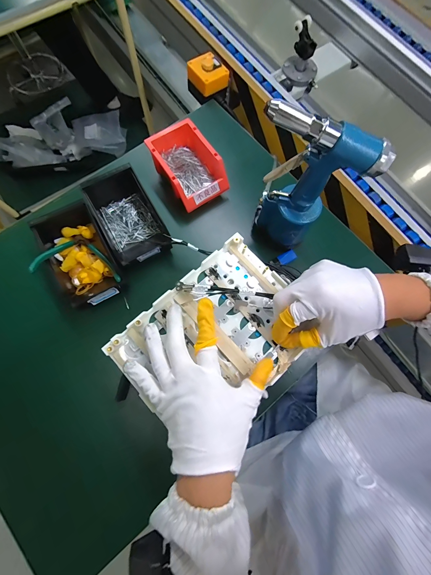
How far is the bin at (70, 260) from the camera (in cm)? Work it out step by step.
Opposite edges: (51, 214), (96, 305)
Real size ≈ 18.6 cm
Size in pixels = √((96 - 51)² + (305 - 214)²) = 102 px
Focal length ≈ 250 px
Depth = focal length · real size / size in pixels = 250 · 18.6 / 102 = 45.6 cm
